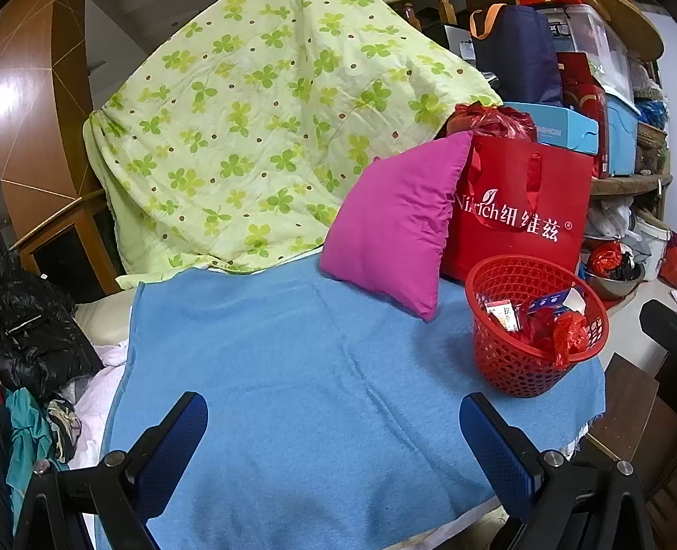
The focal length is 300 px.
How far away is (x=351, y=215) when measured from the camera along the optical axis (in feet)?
2.31

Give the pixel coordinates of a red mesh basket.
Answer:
(518, 364)

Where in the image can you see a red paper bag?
(526, 218)

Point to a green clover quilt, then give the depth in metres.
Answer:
[258, 134], 1.038 metres

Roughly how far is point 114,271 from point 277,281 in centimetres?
69.8

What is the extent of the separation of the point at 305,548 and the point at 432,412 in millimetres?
255

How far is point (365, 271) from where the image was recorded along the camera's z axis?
0.64 metres

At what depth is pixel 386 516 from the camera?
26.7 cm

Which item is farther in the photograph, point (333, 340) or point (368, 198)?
point (368, 198)

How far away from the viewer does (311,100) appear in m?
0.95

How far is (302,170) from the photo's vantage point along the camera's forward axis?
3.617ft

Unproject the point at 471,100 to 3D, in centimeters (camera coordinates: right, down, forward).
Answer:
(34.8, -47.2, 64.2)

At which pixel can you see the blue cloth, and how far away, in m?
(283, 390), 0.463 m

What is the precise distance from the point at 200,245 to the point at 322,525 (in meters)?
0.93

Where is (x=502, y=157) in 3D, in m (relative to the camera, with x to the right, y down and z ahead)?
(0.312, -0.233, 0.482)

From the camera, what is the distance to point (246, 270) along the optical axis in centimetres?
94.9

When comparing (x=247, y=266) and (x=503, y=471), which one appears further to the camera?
(x=247, y=266)

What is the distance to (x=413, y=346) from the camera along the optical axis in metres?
0.51

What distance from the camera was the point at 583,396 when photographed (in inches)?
13.70

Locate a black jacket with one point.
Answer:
[19, 325]

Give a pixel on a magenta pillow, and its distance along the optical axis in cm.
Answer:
[394, 222], 58.2 cm

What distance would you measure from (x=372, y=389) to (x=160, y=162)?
3.513ft

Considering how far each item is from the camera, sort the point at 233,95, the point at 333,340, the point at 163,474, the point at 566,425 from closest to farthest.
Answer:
the point at 163,474 → the point at 566,425 → the point at 333,340 → the point at 233,95
